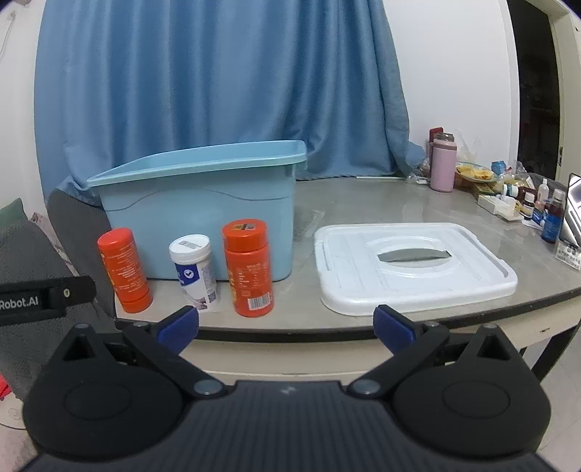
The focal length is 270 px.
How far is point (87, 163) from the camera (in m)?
0.756
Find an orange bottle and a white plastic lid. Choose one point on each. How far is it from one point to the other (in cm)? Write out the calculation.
Orange bottle: at (247, 248), depth ≈ 27.2 cm
White plastic lid: at (192, 248), depth ≈ 29.1 cm
Difference in the image plane ≈ 6.6 cm
Depth difference = 29.1 − 27.2 = 1.9 cm
Total distance = √(difference in the image plane² + depth difference²) = √(6.6² + 1.9²) = 6.9 cm
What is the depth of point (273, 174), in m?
0.290
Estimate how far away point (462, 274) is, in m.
0.335
